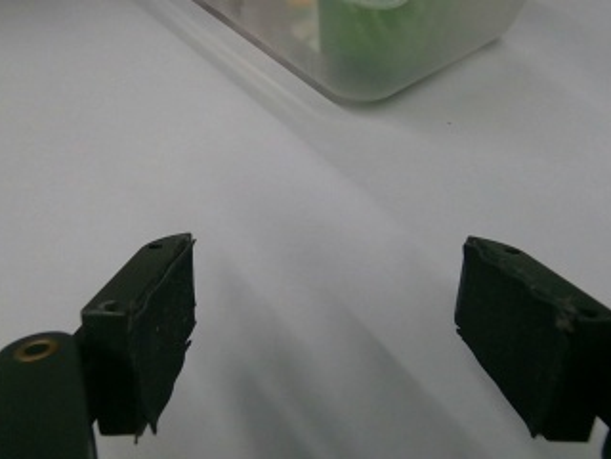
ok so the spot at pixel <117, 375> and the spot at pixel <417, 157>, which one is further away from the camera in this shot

When the spot at pixel <117, 375> and the spot at pixel <417, 157> are compared by camera distance, the farther is the spot at pixel <417, 157>.

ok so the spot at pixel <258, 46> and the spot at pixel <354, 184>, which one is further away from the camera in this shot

When the spot at pixel <258, 46> and the spot at pixel <354, 184> are compared by camera distance, the farther is the spot at pixel <258, 46>.

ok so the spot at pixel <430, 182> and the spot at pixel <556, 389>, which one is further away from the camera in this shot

When the spot at pixel <430, 182> and the spot at pixel <556, 389> are compared by camera distance, the farther is the spot at pixel <430, 182>.

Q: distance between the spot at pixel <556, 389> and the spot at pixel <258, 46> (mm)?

In the real scene, the spot at pixel <556, 389> and the spot at pixel <258, 46> are separated by 204 mm, point to point.

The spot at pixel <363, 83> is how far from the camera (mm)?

In camera coordinates, the spot at pixel <363, 83> has a depth of 182 mm.

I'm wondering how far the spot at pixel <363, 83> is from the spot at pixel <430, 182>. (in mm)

The spot at pixel <430, 182> and the spot at pixel <363, 83> sit about 53 mm from each other.

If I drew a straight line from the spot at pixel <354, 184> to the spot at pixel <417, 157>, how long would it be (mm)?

The distance of the spot at pixel <354, 184> from the spot at pixel <417, 157> is about 33 mm.

